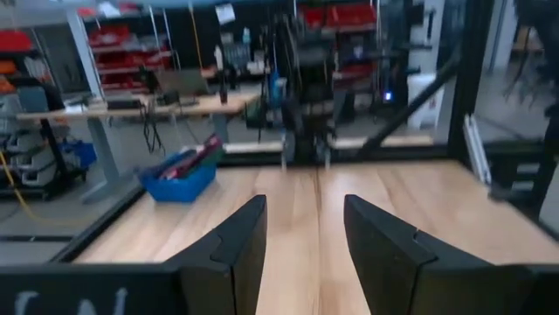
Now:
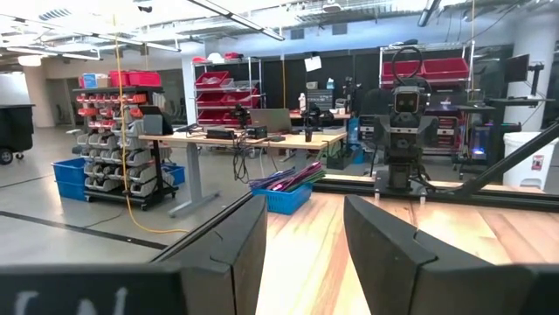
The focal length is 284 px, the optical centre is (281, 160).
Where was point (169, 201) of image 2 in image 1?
[78, 185]
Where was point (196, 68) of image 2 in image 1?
[86, 23]
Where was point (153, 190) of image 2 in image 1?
[54, 176]
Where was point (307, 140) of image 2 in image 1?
[223, 103]
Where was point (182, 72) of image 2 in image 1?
[70, 28]
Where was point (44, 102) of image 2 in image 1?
out of view
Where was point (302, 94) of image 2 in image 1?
[217, 49]
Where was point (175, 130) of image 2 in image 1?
[67, 104]
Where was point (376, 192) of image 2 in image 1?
[283, 161]
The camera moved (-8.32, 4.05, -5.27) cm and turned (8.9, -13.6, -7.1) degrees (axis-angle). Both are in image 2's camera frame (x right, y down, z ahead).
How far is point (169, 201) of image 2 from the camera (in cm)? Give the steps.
Same point in image 1: (78, 185)
Lens distortion: small
Corrected for the turn = (78, 185) rotated by (-8.9, 13.6, 7.1) degrees = (160, 205)
Parallax in x = 160 − 169 = -9 px, too small to triangulate
Depth ≈ 313.3 cm
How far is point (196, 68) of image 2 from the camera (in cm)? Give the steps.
Same point in image 1: (86, 23)
Lens distortion: small
Corrected for the turn = (86, 23) rotated by (-8.9, 13.6, 7.1) degrees = (193, 70)
Parallax in x = 193 − 196 = -3 px, too small to triangulate
Depth ≈ 544.8 cm
